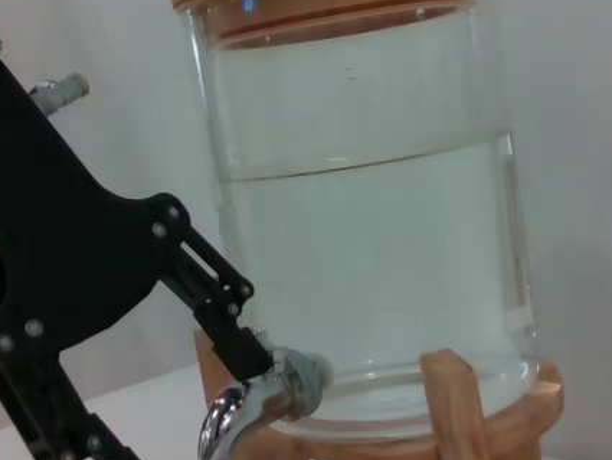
**Question:** If I'm looking through this camera, how far away is the surface at <154, 388> (inches)? Just the number.
**Answer:** 34.9

**Question:** Find the distance between the surface at <105, 405> and the camera. (in inches) Just the number.
**Answer:** 33.9

**Question:** How far is the surface at <608, 110> from me, looking through this camera (inches)? Just the number.
**Answer:** 19.5

**Question:** Under 7in from the camera, the surface at <556, 416>?
**Answer:** No

**Question:** Is the surface at <20, 58> further away from the camera than the surface at <566, 81>?
**Answer:** Yes

**Question:** Guess how far the surface at <604, 10> is from the lens. (in inches) Just the number.
**Answer:** 19.0

